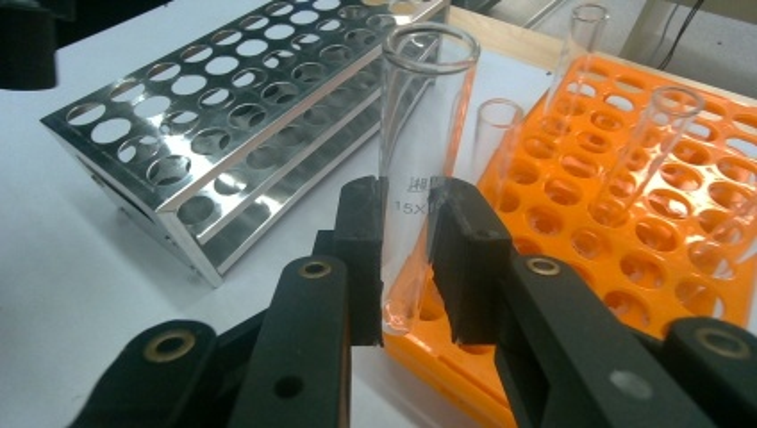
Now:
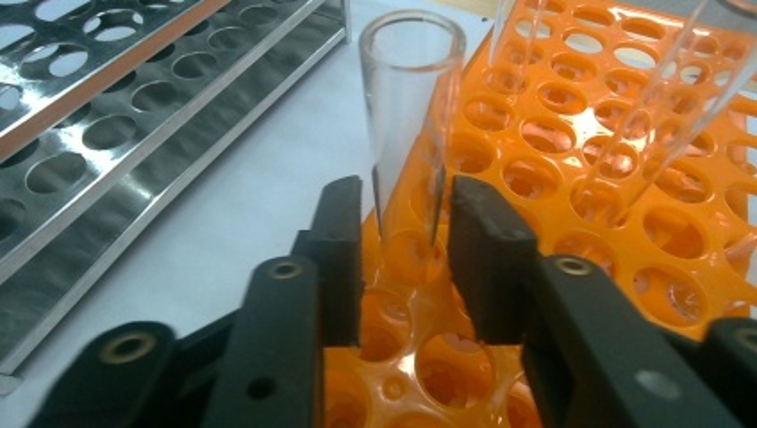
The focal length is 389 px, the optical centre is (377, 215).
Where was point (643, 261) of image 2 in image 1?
[630, 249]
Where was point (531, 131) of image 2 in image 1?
[568, 162]
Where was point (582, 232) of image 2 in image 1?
[592, 228]
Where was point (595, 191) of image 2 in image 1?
[606, 205]
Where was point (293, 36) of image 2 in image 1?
hidden
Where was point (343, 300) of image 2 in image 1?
on the gripper
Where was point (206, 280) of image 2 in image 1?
hidden
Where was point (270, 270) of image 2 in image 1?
on the gripper
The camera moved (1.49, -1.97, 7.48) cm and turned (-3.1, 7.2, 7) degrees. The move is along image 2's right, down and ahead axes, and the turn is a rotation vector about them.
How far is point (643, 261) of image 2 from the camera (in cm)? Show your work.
In image 1: (630, 249)
Lens distortion: small
With the camera's turn undone = (630, 249) rotated by (3.1, -7.2, -7) degrees = (566, 200)
Shift in x = 566 − 643 = -77 px
Pixels from centre = 566 − 377 = 189 px
Depth = (focal length × move right − pixels from centre × move ahead) / shift = (389 × 1.49 − 189 × 7.48) / (-77) = (579.61 − 1413.72) / (-77) = -834.11 / (-77) = 10.8 cm
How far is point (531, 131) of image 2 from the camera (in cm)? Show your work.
In image 1: (568, 162)
Lens distortion: small
With the camera's turn undone = (568, 162) rotated by (3.1, -7.2, -7) degrees = (504, 124)
Shift in x = 504 − 531 = -27 px
Pixels from centre = 504 − 377 = 127 px
Depth = (focal length × move right − pixels from centre × move ahead) / shift = (389 × 1.49 − 127 × 7.48) / (-27) = (579.61 − 949.96) / (-27) = -370.35 / (-27) = 13.7 cm
